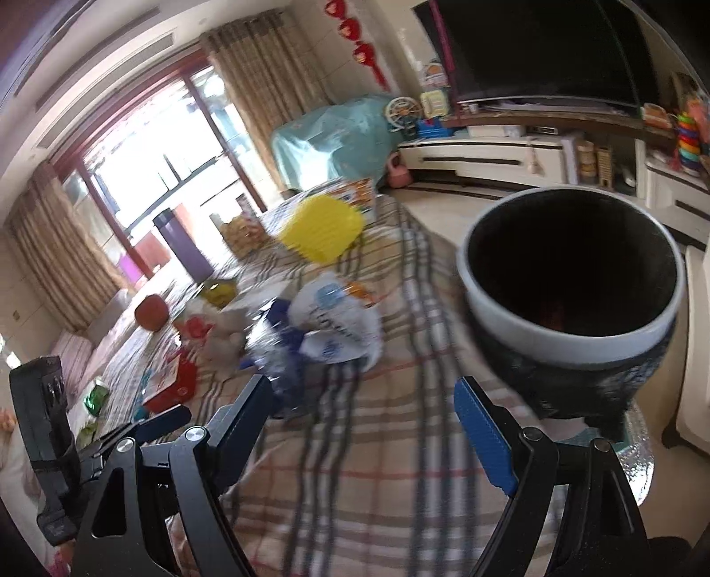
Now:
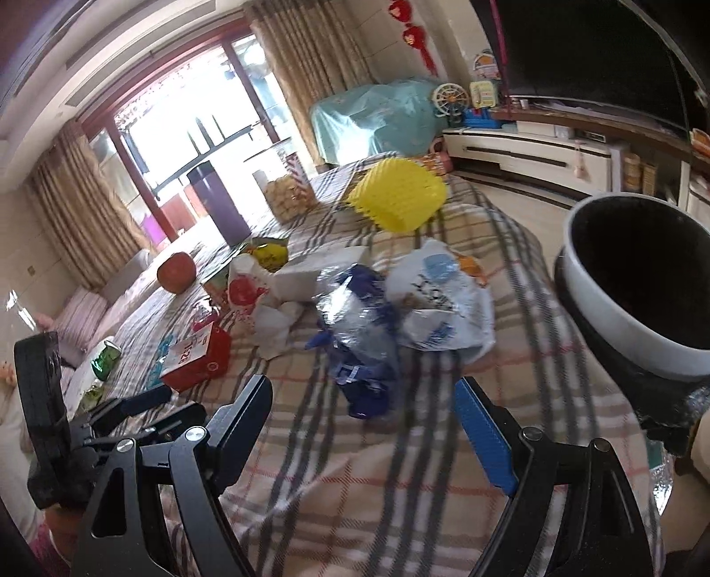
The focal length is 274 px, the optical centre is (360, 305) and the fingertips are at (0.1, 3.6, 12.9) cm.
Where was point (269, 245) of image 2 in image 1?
[219, 286]
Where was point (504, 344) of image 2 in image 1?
[392, 352]
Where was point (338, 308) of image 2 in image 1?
[257, 335]
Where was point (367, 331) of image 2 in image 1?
[273, 352]
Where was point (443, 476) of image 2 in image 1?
[338, 462]
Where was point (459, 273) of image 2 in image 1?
[346, 298]
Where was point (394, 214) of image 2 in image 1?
[317, 247]
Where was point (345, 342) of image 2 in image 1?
[258, 361]
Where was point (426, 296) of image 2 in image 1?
[315, 320]
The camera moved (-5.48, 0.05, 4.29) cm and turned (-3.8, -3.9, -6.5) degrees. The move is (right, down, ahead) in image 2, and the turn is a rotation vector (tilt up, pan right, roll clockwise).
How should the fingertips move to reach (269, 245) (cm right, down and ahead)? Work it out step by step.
Same point in image 1: (219, 286)
Lens distortion: too large to triangulate
Depth by eye ≈ 28.4 cm
Right of the camera ≈ -10.1 cm
Down from the camera ≈ -6.5 cm
Offset = (right, down, depth) - fingertips = (-10.1, -6.5, 28.4) - (0.1, 3.6, 12.9) = (-10.2, -10.1, 15.5) cm
Would the fingertips close on that exact spot? no
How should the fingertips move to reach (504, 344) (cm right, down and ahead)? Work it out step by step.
Same point in image 1: (392, 352)
Lens distortion: too large to triangulate
Depth by eye ≈ 14.8 cm
Right of the camera ≈ 8.7 cm
Down from the camera ≈ 2.4 cm
Offset = (right, down, depth) - fingertips = (8.7, 2.4, 14.8) - (0.1, 3.6, 12.9) = (8.6, -1.2, 1.9) cm
Would the fingertips close on that exact spot? no
